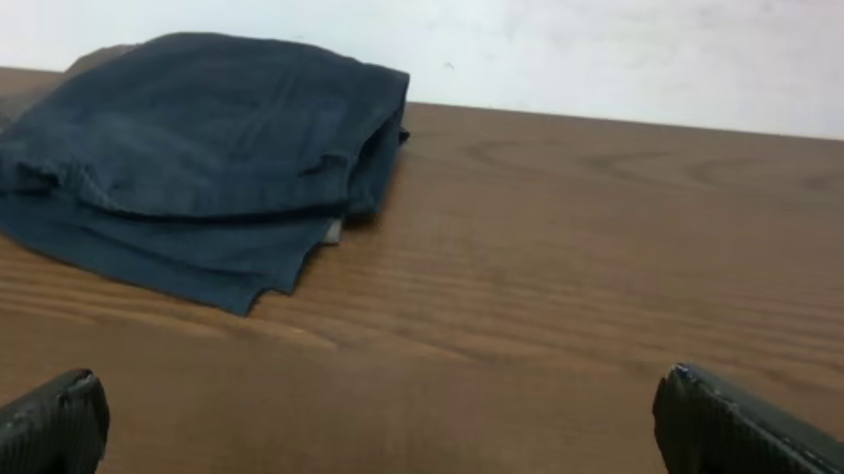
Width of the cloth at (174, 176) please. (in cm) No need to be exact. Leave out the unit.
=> 24
